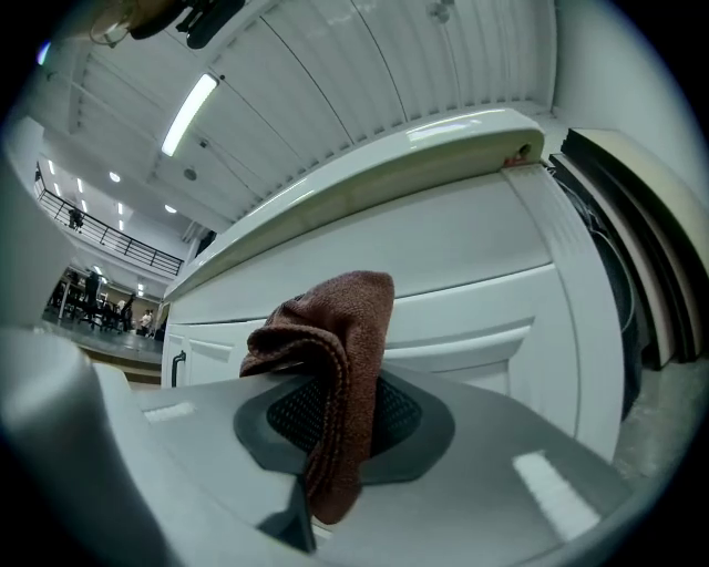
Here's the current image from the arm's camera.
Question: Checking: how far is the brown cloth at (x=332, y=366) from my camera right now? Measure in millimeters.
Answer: 76 mm or so.

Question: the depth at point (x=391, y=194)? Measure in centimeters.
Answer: The depth is 15 cm.

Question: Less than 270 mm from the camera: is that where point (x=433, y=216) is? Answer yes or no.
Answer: Yes.

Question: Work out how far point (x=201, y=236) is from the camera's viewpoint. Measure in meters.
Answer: Maybe 3.31 m.

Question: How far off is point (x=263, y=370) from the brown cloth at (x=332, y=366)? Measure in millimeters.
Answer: I'd say 42 mm.

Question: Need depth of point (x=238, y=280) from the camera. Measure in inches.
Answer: About 9 in.

